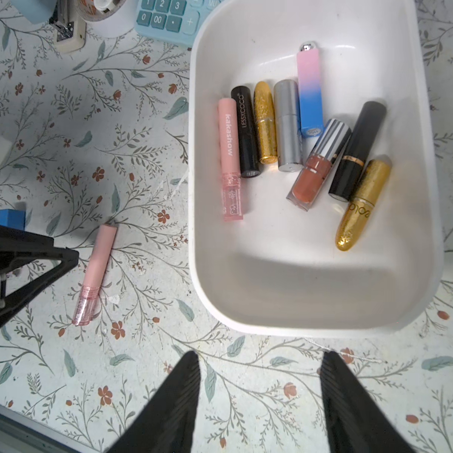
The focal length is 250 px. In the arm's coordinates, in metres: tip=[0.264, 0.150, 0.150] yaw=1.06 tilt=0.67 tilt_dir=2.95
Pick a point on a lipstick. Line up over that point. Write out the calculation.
Lipstick: pixel (371, 115)
Where the gripper would land: (293, 325)
Gap right in the picture ≈ 0.063 m
Gap up in the picture ≈ 0.152 m
Picture right, in the arm's axes = (cos(yaw), sin(yaw)) = (cos(1.06), sin(1.06)) = (0.489, 0.872)
Picture up, in the arm's axes = (-sin(yaw), cos(yaw)) = (-0.872, 0.489)
Move = gap right × picture right + gap up × picture up = 0.063 × (0.489, 0.872) + 0.152 × (-0.872, 0.489) = (-0.102, 0.129) m
Goal = tip + move = (0.264, 0.150) + (-0.102, 0.129) = (0.162, 0.279) m
Distance to move = √((-0.102)² + 0.129²) = 0.164 m
Already lined up (within 0.02 m)? 0.164 ≥ 0.02, so no
